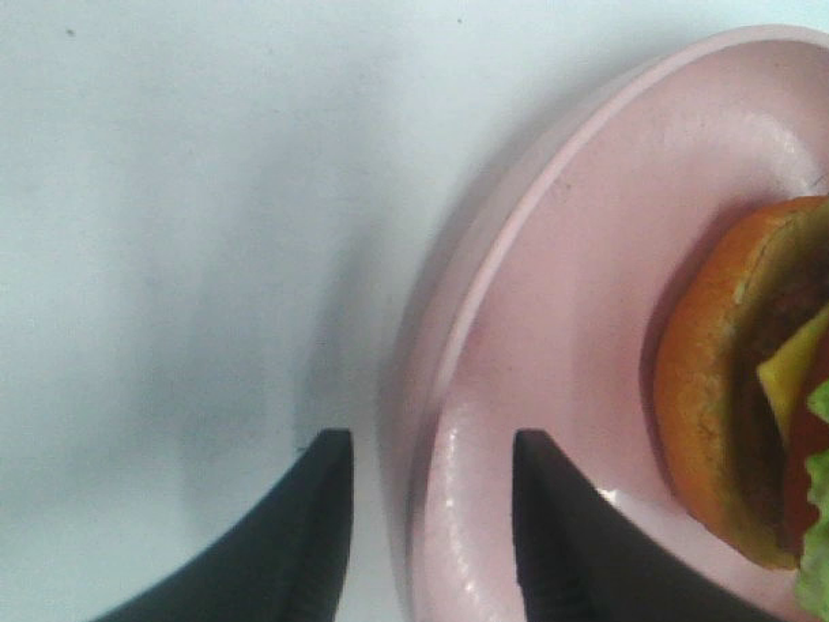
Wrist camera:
fingertips to the burger at pixel [742, 395] along approach axis (centimetres) = 4
fingertips → the pink plate at pixel [586, 260] (centimetres) = 8
the burger at pixel [742, 395] L/R = right
